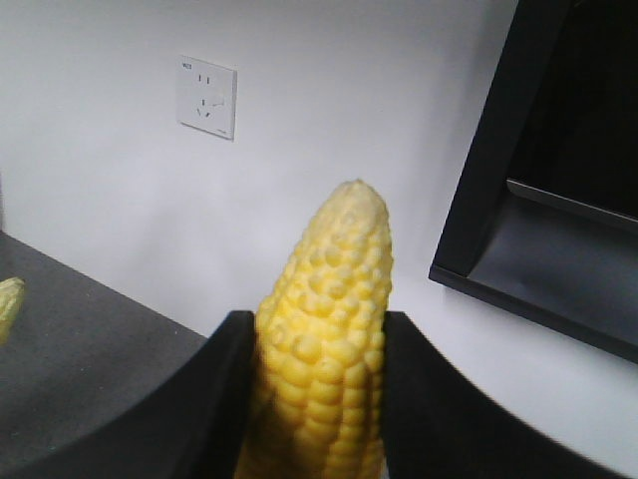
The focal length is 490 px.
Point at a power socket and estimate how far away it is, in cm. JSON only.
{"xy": [206, 85], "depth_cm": 62.9}
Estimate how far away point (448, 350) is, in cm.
62.1
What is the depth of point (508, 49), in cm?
38.1
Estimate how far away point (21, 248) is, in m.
0.964
